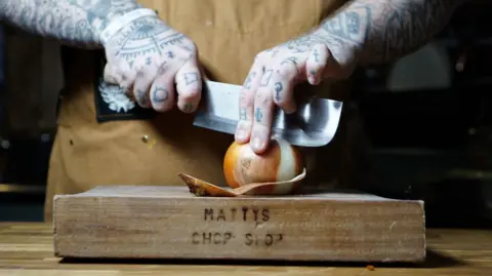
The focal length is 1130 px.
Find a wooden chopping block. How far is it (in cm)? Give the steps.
Pixel: (238, 226)
Edges: (53, 220), (422, 229)
Apparent size = sqrt((422 - 53)^2 + (229 - 220)^2) = 369 px
Real size ≈ 35.8 cm
Distance from the camera = focal length * real size / apparent size = 1130 * 35.8 / 369 = 109.6 cm
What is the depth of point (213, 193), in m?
1.115
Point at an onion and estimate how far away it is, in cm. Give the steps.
Pixel: (261, 163)
Edges: (223, 167), (303, 160)
Apparent size = sqrt((303 - 223)^2 + (167 - 160)^2) = 80 px
Real size ≈ 8.4 cm
Distance from the camera = focal length * real size / apparent size = 1130 * 8.4 / 80 = 118.7 cm
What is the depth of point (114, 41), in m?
1.263
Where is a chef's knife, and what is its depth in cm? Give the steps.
Pixel: (284, 124)
Edges: (200, 105), (337, 126)
Apparent size = sqrt((337 - 200)^2 + (126 - 105)^2) = 139 px
Real size ≈ 15.0 cm
Distance from the camera = focal length * real size / apparent size = 1130 * 15.0 / 139 = 121.9 cm
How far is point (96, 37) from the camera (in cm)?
130.4
